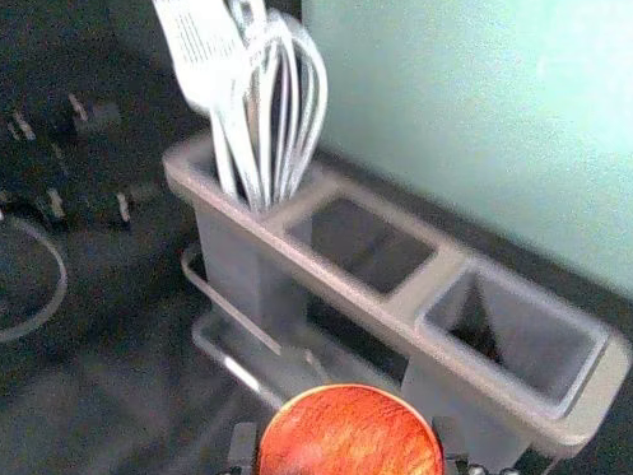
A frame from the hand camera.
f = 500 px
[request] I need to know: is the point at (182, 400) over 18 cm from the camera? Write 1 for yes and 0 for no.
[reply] 1
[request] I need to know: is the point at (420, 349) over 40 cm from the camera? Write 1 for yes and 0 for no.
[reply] 0
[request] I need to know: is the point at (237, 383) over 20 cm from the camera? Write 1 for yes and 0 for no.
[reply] 1
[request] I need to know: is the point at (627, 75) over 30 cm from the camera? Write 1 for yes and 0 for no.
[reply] 1
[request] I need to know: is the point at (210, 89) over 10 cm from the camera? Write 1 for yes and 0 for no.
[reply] 1
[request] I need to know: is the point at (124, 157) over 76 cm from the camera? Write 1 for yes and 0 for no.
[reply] 0
